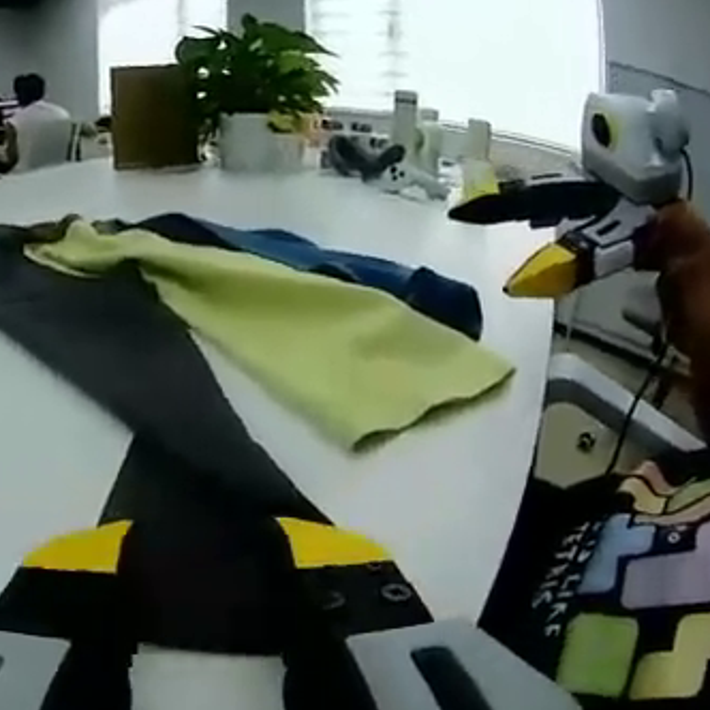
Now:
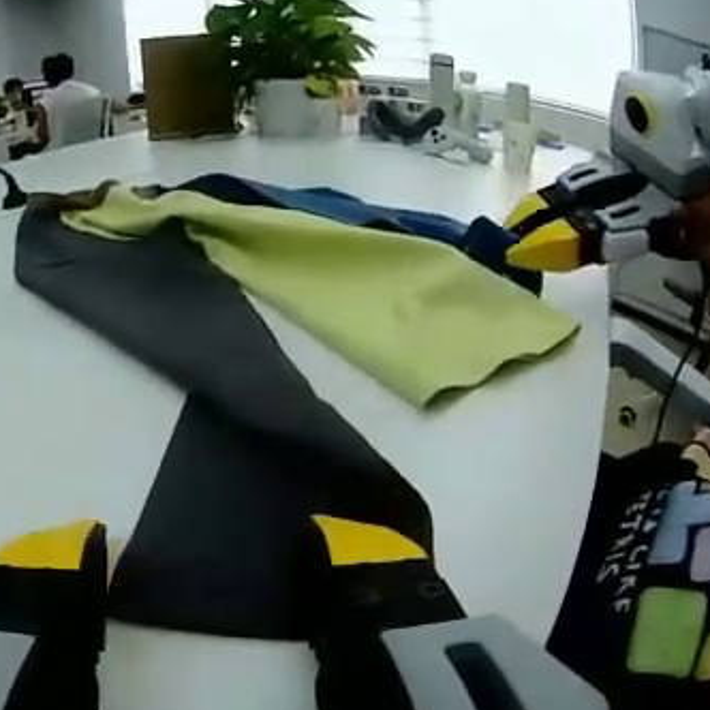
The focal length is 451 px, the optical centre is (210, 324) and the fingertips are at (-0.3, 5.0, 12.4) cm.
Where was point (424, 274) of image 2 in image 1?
[364, 321]
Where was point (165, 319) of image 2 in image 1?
[117, 359]
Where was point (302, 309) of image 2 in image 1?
[245, 352]
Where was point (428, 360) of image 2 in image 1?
[360, 404]
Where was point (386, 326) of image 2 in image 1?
[323, 370]
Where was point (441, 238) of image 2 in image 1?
[383, 286]
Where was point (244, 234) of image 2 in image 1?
[195, 276]
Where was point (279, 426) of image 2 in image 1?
[215, 467]
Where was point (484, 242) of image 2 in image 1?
[424, 291]
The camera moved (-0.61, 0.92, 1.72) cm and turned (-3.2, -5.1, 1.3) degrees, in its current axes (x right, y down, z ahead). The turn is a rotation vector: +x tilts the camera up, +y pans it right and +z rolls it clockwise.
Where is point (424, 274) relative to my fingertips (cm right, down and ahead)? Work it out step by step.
In image 1: (364, 321)
Lens distortion: too large to triangulate
Estimated depth: about 22.1 cm
Right of the camera: about 11.4 cm
Down from the camera: about -2.6 cm
From the fingertips = (right, down, depth) - fingertips = (11.4, -2.6, 22.1) - (-0.3, 5.0, 12.4) = (11.7, -7.6, 9.7) cm
Between the fingers? no
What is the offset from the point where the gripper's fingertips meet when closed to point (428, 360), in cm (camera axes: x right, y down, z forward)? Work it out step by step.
In image 1: (360, 404)
Lens distortion: too large to triangulate
Estimated depth: about 17.5 cm
Right of the camera: about 9.3 cm
Down from the camera: about 1.5 cm
From the fingertips = (right, down, depth) - fingertips = (9.3, 1.5, 17.5) - (-0.3, 5.0, 12.4) = (9.6, -3.5, 5.1) cm
Between the fingers? no
